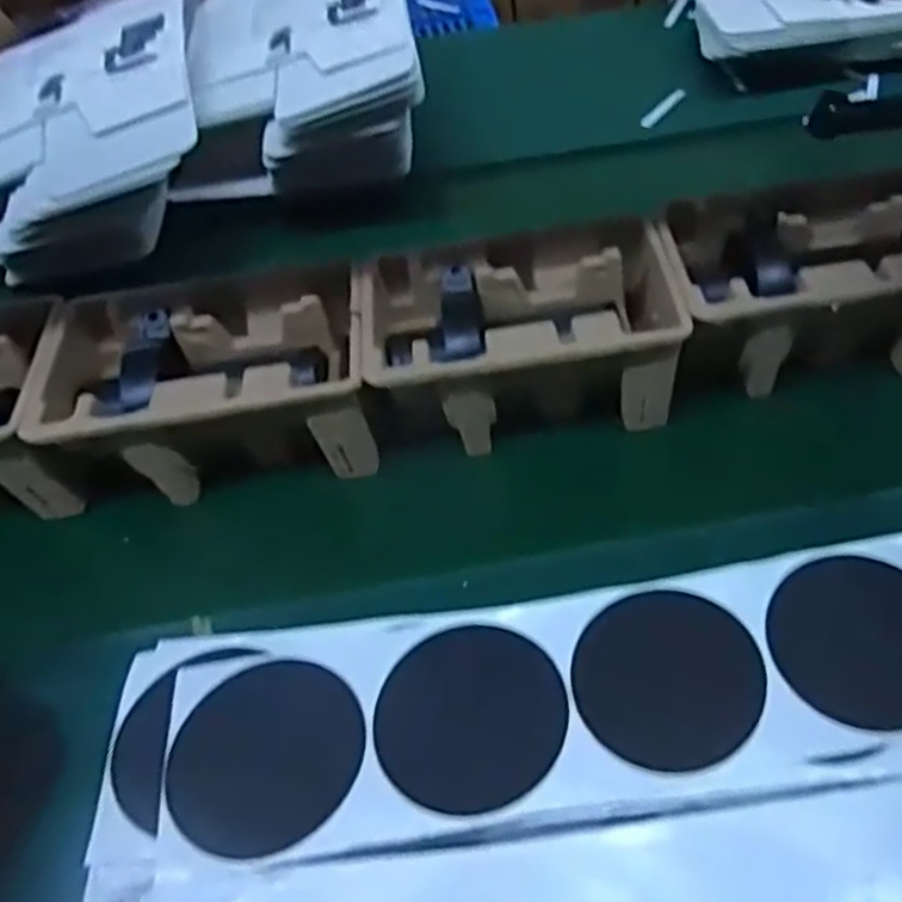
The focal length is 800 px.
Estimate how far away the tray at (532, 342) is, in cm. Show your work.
Edge pixels: (359, 368), (691, 318)
Physical span ≈ 25.7 cm
Span in pixels = √((691 − 359)² + (368 − 318)²) = 336 px
Distance = focal length × physical span / span in pixels = 800 × 25.7 / 336 = 61.2 cm
